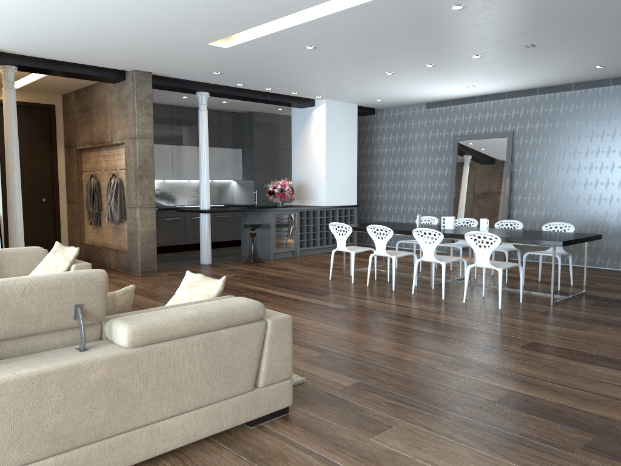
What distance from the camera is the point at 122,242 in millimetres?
8577

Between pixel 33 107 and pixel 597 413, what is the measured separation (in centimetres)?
979

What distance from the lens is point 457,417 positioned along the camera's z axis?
3101 millimetres

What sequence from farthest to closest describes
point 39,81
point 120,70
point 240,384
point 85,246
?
point 85,246
point 39,81
point 120,70
point 240,384

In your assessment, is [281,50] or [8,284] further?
[281,50]

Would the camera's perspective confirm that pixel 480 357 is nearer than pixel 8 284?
No

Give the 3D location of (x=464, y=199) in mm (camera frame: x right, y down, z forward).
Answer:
(2928, -638, 10202)

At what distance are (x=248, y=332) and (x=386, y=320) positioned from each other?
2.69 meters

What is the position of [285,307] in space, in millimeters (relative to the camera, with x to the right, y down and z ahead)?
(-276, 821, 5898)

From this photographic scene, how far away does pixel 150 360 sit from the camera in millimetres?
2504

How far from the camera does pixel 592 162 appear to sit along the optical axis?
8642 millimetres

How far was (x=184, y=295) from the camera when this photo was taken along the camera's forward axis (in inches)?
133

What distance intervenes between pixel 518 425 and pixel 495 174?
7.45 m

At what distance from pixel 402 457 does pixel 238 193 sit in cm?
1039

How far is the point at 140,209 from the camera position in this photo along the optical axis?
7.89 m

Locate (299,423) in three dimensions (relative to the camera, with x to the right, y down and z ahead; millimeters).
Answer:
(-63, 1070, 3018)

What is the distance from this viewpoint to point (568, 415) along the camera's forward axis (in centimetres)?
311

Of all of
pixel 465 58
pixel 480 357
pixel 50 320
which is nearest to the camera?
pixel 50 320

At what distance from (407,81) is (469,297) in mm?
3852

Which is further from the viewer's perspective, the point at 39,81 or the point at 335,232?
the point at 39,81

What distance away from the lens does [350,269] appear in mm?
7983

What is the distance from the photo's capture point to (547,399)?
132 inches

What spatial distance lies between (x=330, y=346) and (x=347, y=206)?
6.71 metres
